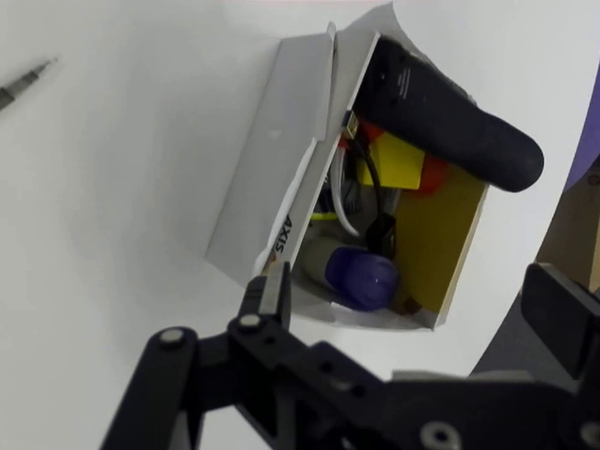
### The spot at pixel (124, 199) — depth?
About 28.2 centimeters.

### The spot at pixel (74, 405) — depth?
About 29.8 centimeters.

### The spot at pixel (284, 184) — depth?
About 25.9 centimeters.

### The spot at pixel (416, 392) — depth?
About 8.2 centimeters.

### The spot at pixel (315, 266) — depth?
About 35.8 centimeters.

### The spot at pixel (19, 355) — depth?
About 27.0 centimeters.

